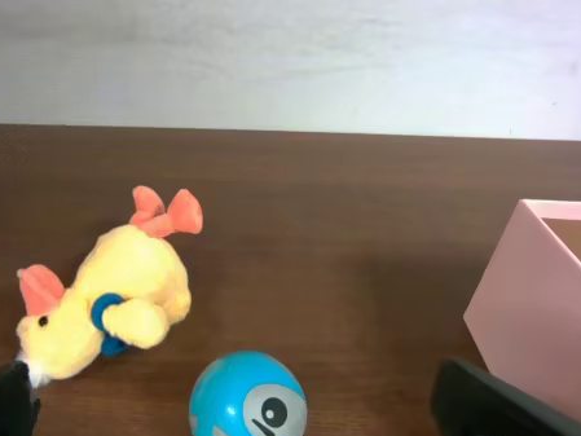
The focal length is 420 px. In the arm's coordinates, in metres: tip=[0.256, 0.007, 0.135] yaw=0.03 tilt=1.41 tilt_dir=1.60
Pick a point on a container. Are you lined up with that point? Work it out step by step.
Container: pixel (548, 325)
Spot straight below the gripper: below the image
Error right in the image ≈ 0.172 m
Error up in the image ≈ 0.101 m
Image right, in the arm's axes = (cos(yaw), sin(yaw)) = (cos(0.03), sin(0.03)) = (1.000, 0.030)
Image up, in the arm's axes = (-sin(yaw), cos(yaw)) = (-0.030, 1.000)
Move = error right * image right + error up * image up = 0.172 * (1.000, 0.030) + 0.101 * (-0.030, 1.000) = (0.169, 0.106) m
Target = tip + move = (0.256, 0.007) + (0.169, 0.106) = (0.425, 0.113) m
Length of the move = sqrt(0.169^2 + 0.106^2) = 0.199 m
Lined up (within 0.02 m)? 0.199 >= 0.02, so no
